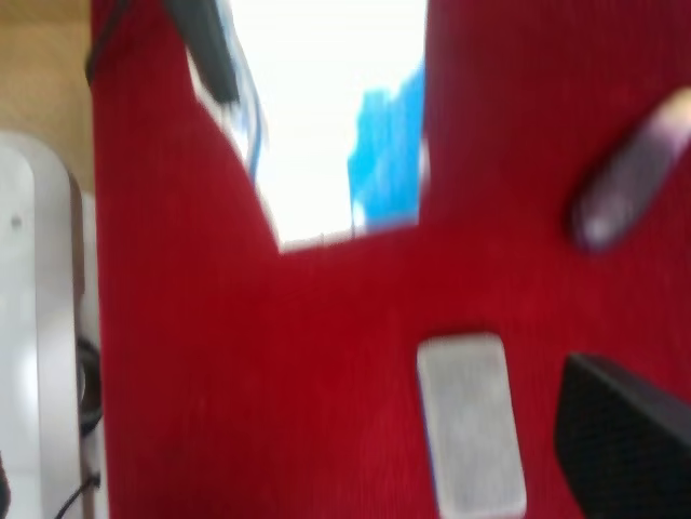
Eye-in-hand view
### Estimate, in the real 3D scene, the distance from pixel x=370, y=279 to the eraser at x=470, y=417. A rough figure will do.
0.11 metres

### What's the camera depth reading for the eraser at x=470, y=417? A rough figure will do.
0.42 metres

### For this image, determine the depth of pixel x=483, y=141. A rough figure will do.
0.48 metres

### Pixel x=573, y=93 is how far from the camera? A rough figure will do.
0.49 metres

